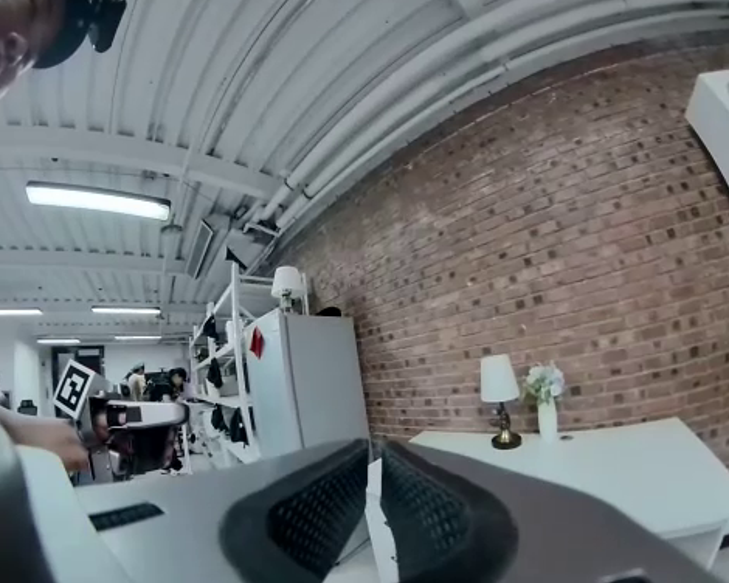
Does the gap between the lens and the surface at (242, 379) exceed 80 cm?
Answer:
Yes
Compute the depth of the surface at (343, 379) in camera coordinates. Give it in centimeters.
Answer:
It's 131.9 cm away.
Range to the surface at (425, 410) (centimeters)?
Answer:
It's about 116.4 cm away.
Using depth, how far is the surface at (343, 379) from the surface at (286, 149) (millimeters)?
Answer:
Somewhere around 1825 mm.
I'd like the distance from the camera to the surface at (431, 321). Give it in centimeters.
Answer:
Roughly 121.9 cm from the viewpoint.
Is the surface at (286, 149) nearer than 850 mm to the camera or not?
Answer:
No
